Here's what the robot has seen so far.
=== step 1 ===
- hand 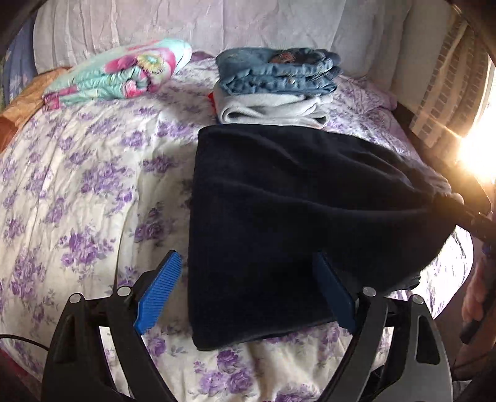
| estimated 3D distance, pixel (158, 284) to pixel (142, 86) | 0.484 metres |
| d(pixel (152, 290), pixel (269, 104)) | 0.316 metres |
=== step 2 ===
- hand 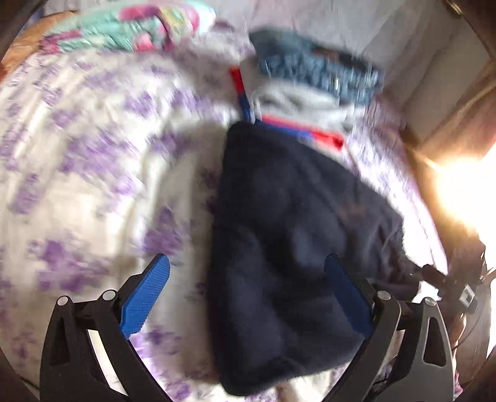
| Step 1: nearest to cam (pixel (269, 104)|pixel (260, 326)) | pixel (260, 326) |
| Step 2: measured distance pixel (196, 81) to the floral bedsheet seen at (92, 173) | 0.239 metres |
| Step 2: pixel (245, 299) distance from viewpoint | 0.110 metres |
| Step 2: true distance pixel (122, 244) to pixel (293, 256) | 0.120 metres |
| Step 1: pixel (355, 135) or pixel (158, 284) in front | pixel (158, 284) |
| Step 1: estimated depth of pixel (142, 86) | 0.357 metres |
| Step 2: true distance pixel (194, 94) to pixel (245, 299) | 0.267 metres |
